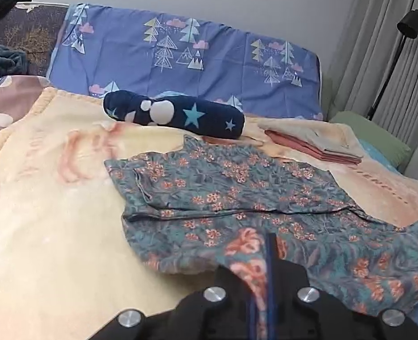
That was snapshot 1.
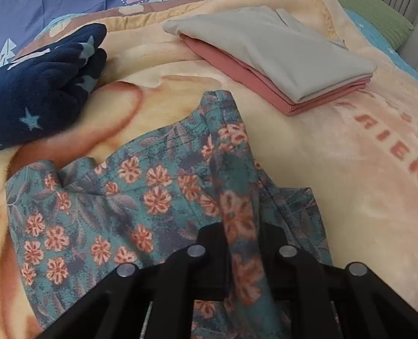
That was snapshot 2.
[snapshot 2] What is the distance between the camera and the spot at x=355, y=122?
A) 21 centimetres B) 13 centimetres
A
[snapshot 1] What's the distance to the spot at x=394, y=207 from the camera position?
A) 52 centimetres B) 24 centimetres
A
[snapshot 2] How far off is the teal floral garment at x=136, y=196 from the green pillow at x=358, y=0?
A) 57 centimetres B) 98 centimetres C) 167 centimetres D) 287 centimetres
B
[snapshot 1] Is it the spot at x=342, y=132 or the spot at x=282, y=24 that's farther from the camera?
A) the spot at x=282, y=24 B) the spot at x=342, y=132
A
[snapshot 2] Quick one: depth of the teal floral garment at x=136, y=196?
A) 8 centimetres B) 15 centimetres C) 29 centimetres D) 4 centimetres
B
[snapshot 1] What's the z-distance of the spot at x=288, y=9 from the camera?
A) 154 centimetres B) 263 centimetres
A
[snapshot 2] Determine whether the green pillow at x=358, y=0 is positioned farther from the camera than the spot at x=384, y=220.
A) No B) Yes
B
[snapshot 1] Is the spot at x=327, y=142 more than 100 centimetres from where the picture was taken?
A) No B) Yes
A
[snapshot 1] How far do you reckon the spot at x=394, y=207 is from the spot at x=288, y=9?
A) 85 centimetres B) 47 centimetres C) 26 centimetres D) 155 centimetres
D
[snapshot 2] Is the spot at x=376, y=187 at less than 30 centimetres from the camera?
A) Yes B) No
A
